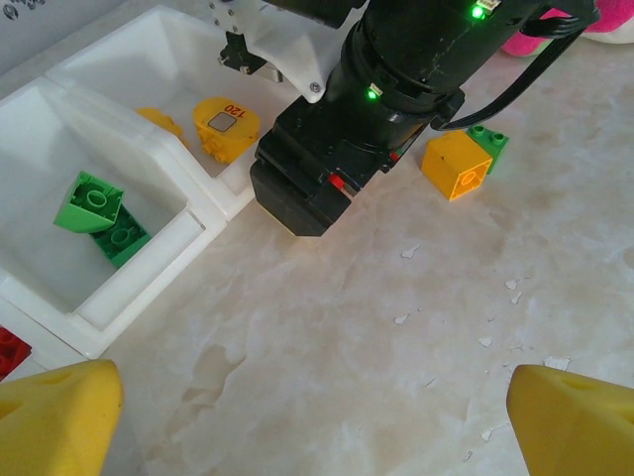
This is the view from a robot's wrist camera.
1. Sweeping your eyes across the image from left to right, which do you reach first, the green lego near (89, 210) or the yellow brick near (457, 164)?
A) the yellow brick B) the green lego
B)
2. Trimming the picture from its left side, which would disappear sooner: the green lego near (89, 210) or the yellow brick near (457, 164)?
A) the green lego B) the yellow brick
A)
